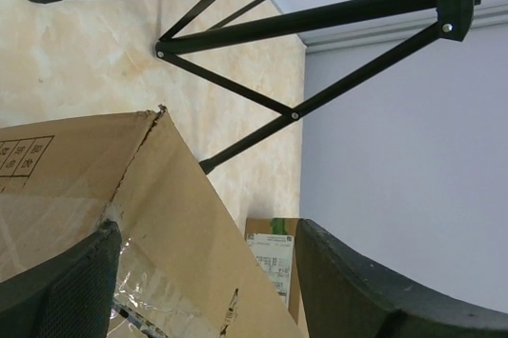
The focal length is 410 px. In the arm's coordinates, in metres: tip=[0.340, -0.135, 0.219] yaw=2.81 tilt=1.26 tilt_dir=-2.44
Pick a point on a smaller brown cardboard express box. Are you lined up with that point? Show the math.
Smaller brown cardboard express box: at (28, 183)
Spot straight below the gripper: (150, 227)
Gap right in the image ≈ -0.015 m
Gap up in the image ≈ 0.018 m
Image right, in the arm's axes = (cos(yaw), sin(yaw)) = (cos(2.81), sin(2.81)) = (-0.946, 0.326)
Image up, in the arm's axes = (-sin(yaw), cos(yaw)) = (-0.326, -0.946)
Move = gap right · image right + gap up · image up = -0.015 · (-0.946, 0.326) + 0.018 · (-0.326, -0.946) = (0.008, -0.022) m
New position = tip + move = (0.340, -0.135) + (0.008, -0.022) = (0.348, -0.157) m
Distance to move = √(0.008² + (-0.022)²) = 0.023 m
Lined up (within 0.02 m)? 0.023 ≥ 0.02, so no
